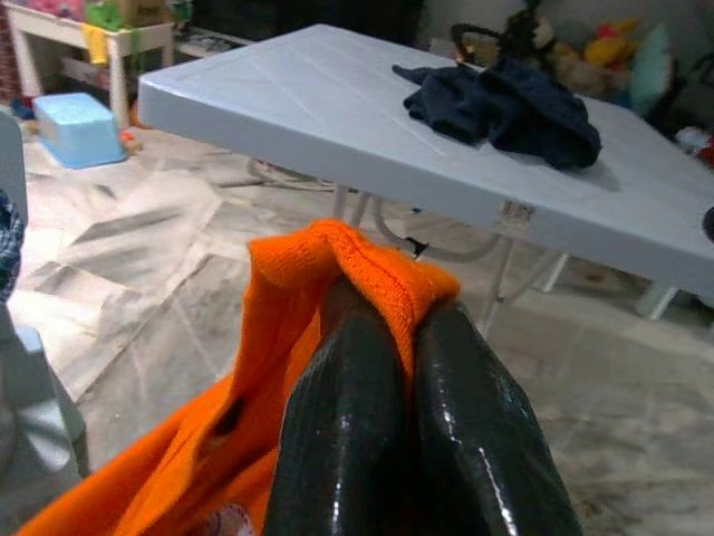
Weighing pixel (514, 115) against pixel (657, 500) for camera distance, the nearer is pixel (514, 115).
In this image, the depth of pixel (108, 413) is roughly 93.2cm.
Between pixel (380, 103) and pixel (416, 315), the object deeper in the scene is pixel (380, 103).
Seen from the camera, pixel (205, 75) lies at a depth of 48.4cm.
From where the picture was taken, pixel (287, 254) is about 8.6cm away.
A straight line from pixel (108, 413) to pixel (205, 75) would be 75.8cm long.
